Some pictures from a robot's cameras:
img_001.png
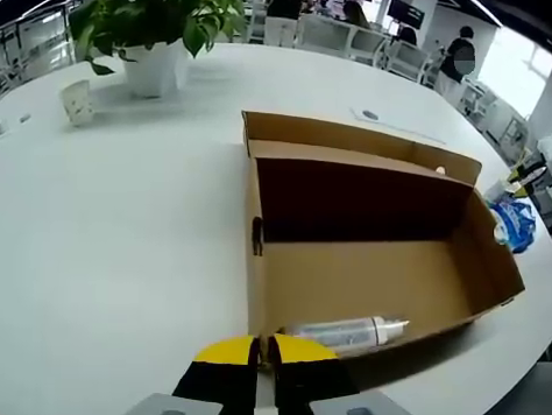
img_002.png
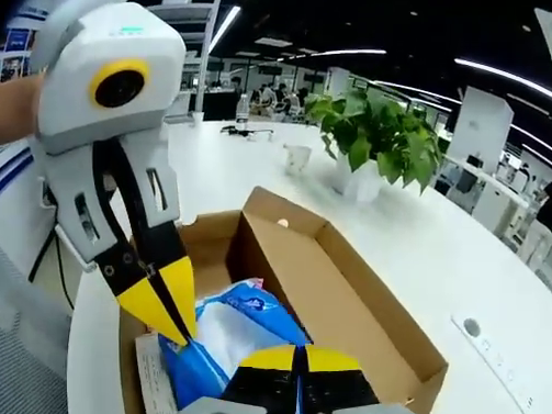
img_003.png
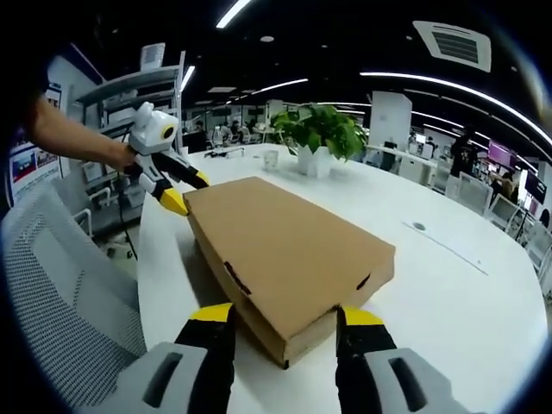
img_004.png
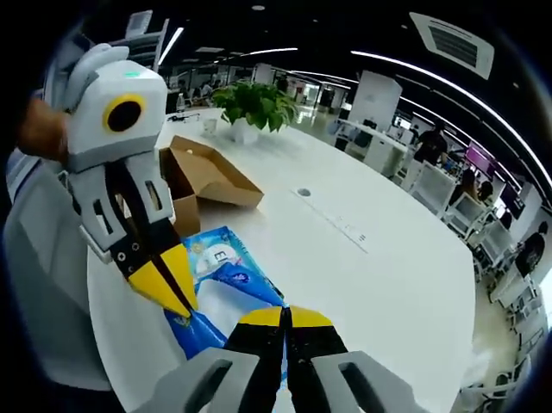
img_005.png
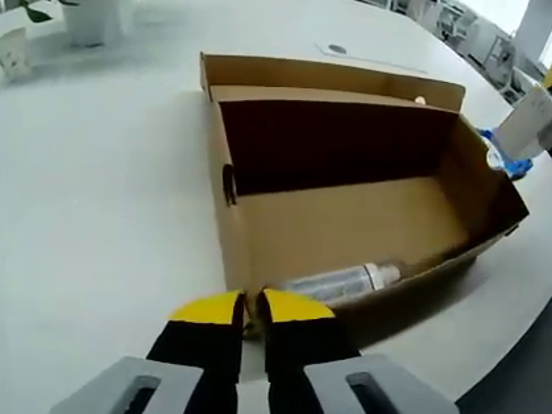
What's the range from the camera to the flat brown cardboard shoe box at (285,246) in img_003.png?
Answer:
15.1 cm
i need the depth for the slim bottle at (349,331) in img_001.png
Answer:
17.3 cm
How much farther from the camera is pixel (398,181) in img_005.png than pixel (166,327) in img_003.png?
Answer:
14.5 cm
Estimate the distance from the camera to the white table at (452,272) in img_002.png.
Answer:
38.0 cm
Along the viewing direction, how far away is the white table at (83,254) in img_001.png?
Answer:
20.4 cm
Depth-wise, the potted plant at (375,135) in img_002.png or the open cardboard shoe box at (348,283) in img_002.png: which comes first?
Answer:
the open cardboard shoe box
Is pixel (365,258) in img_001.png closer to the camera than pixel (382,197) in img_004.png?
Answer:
yes
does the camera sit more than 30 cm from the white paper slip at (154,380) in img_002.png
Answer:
no
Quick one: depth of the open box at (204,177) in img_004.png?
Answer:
38.3 cm
